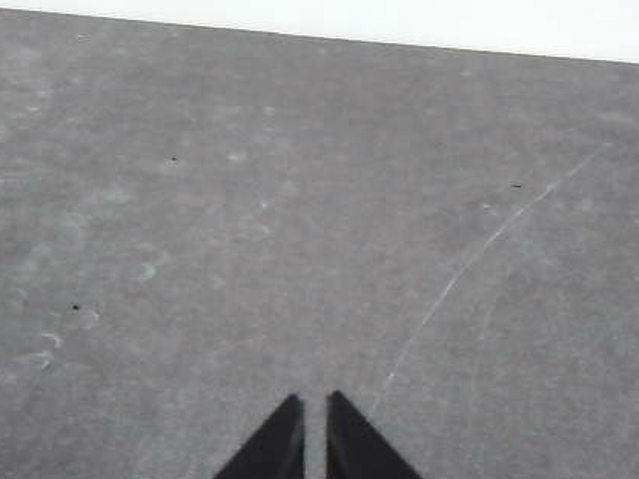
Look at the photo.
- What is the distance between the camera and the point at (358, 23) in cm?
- around 68.4 centimetres
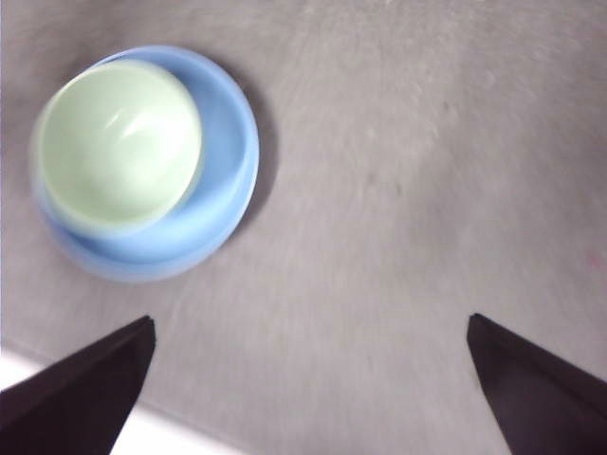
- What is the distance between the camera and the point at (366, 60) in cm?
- around 36.3 centimetres
